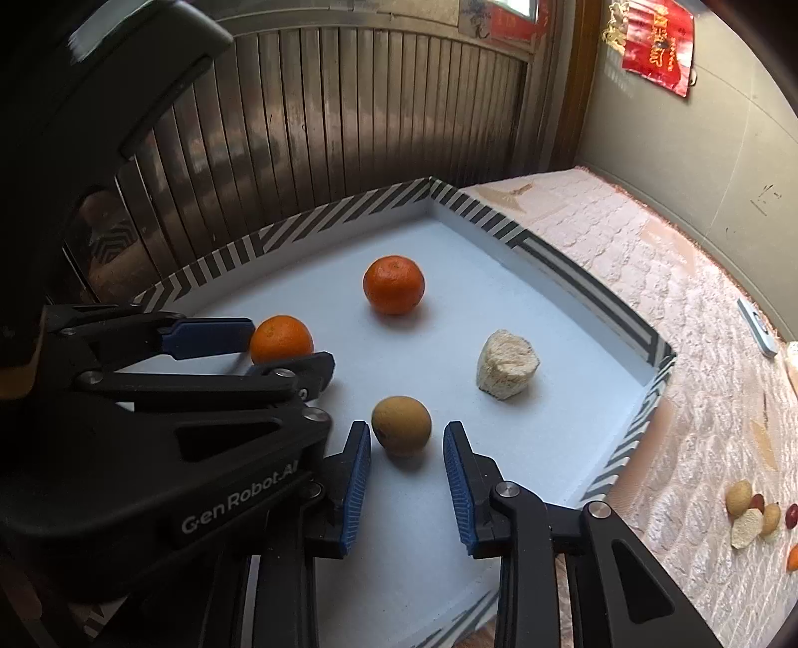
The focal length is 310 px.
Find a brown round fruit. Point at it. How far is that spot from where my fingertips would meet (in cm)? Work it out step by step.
Where the fingertips would meet: at (403, 439), depth ~ 12.9 cm
Brown round fruit: at (400, 419), depth ~ 10.9 cm
Forward = object depth - fingertip depth = 10.9 - 12.9 = -2.0 cm
Right of the fingertips ~ -0.1 cm
Down from the fingertips ~ -1.3 cm
Total distance = sqrt(forward**2 + right**2 + down**2) = sqrt((-2.0)**2 + (-0.1)**2 + (-1.3)**2) = 2.4 cm
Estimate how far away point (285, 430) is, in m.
0.065
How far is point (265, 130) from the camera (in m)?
0.221
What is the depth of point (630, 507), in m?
0.108
